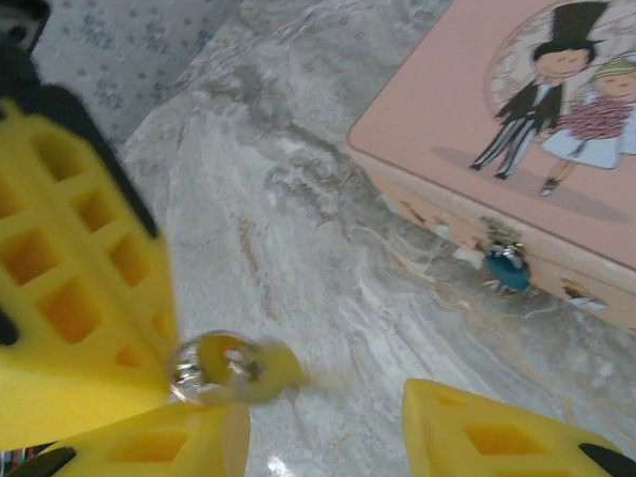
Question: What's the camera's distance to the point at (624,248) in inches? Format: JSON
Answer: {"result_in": 6.9}

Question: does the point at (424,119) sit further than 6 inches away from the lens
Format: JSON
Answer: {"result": true}

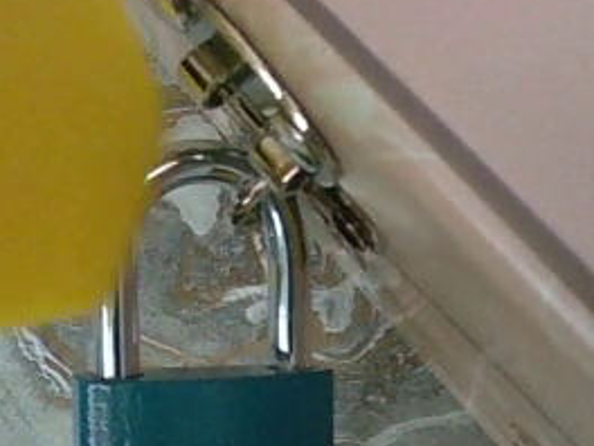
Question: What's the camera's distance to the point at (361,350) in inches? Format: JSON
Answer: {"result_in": 5.3}

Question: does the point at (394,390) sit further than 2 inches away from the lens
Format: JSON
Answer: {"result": true}

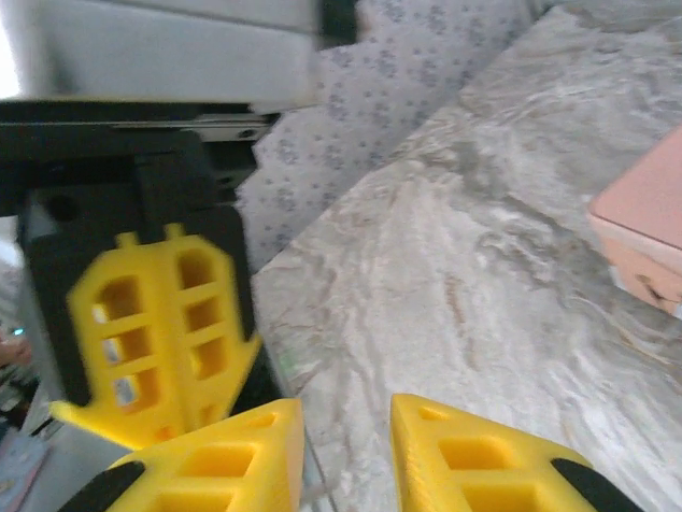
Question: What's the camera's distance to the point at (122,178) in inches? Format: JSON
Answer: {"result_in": 4.1}

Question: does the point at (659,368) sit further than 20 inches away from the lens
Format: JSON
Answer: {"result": false}

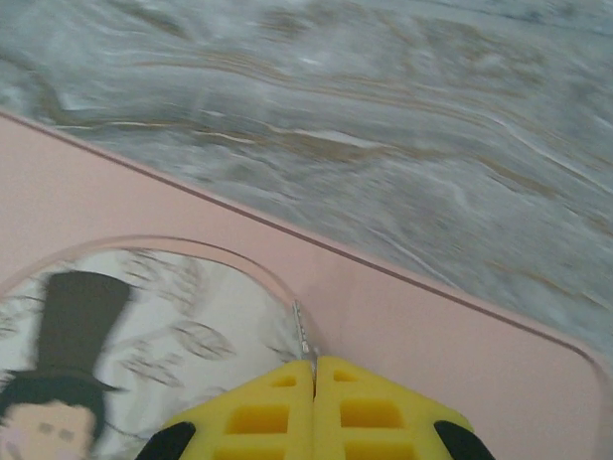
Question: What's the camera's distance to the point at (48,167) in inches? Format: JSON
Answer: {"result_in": 8.7}

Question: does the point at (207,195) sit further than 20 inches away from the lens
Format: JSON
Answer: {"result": false}

